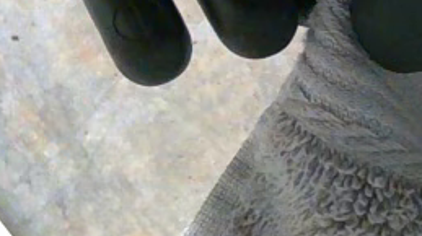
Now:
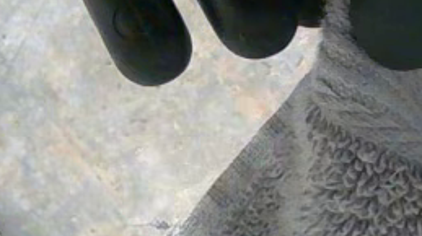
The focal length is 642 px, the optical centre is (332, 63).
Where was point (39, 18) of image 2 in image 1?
[118, 115]
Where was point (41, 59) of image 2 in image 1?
[119, 153]
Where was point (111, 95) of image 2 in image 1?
[182, 186]
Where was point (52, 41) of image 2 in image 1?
[129, 136]
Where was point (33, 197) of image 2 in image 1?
out of view
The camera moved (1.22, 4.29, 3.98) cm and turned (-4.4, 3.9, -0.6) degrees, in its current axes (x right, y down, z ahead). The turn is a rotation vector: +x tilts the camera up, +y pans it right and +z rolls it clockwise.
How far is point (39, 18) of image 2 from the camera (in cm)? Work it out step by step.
Same point in image 1: (118, 115)
Lens distortion: small
With the camera's turn undone = (118, 115) rotated by (4.4, -3.9, 0.6) degrees = (69, 64)
Shift in y = 64 − 18 = 46 px
Pixels from centre = 64 − 63 = 1 px
Depth = (focal length × move down − pixels from centre × move ahead) ÷ shift = (642 × 4.29 − 1 × 3.98) ÷ 46 = (2754.18 − 3.98) ÷ 46 = 2750.2 ÷ 46 = 59.8 cm
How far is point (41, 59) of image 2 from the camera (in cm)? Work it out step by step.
Same point in image 1: (119, 153)
Lens distortion: small
With the camera's turn undone = (119, 153) rotated by (4.4, -3.9, 0.6) degrees = (70, 102)
Shift in y = 102 − 59 = 43 px
Pixels from centre = 102 − 63 = 39 px
Depth = (focal length × move down − pixels from centre × move ahead) ÷ shift = (642 × 4.29 − 39 × 3.98) ÷ 43 = (2754.18 − 155.22) ÷ 43 = 2598.96 ÷ 43 = 60.4 cm
